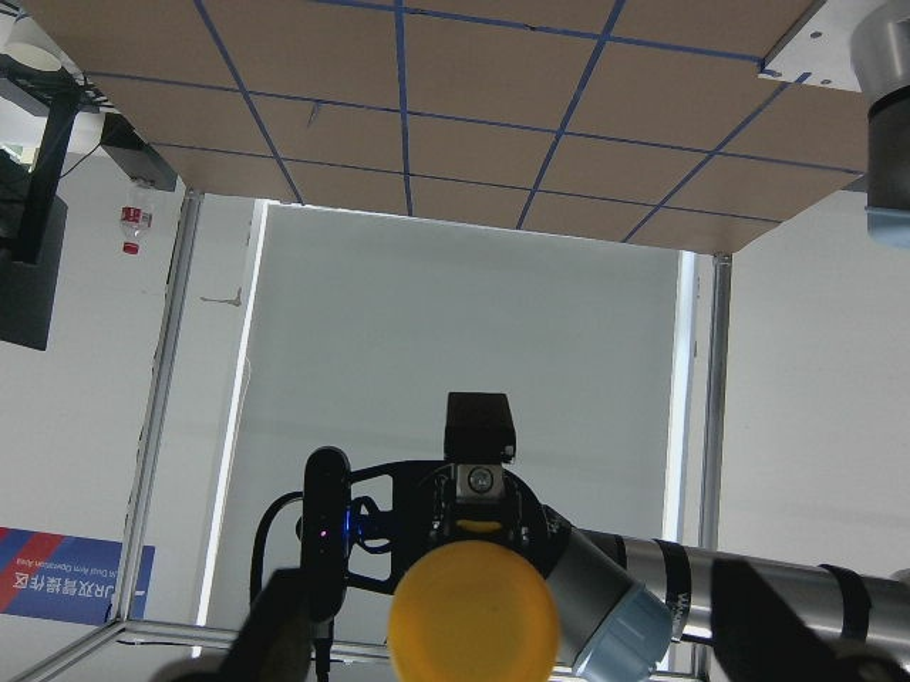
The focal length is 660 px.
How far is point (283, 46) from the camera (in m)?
0.857
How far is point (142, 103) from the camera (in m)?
1.062
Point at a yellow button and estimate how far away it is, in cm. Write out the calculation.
Position in the image: (472, 618)
Edges: (391, 610), (555, 610)
Apparent size = 555 − 391 = 164 px
True size ≈ 6.8 cm
Depth = focal length × true size ÷ apparent size = 660 × 6.8 ÷ 164 = 27.4 cm
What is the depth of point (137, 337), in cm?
249.5
